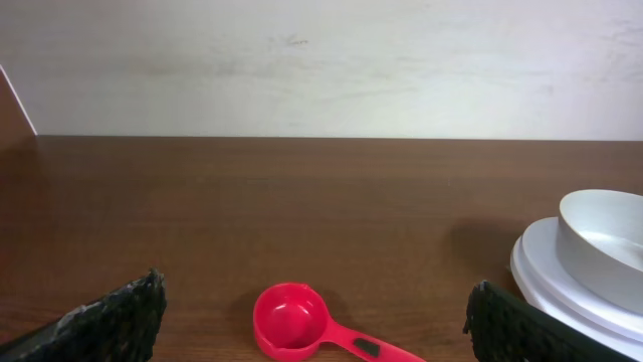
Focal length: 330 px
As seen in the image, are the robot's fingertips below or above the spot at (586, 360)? above
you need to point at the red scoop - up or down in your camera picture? down
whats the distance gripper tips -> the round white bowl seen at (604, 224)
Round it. 34 cm
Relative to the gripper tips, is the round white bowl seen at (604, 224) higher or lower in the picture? higher
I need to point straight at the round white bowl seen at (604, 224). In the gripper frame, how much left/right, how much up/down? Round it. right 27 cm; down 10 cm
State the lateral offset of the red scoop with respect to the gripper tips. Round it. left 2 cm
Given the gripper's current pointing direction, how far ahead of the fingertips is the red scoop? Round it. 12 cm
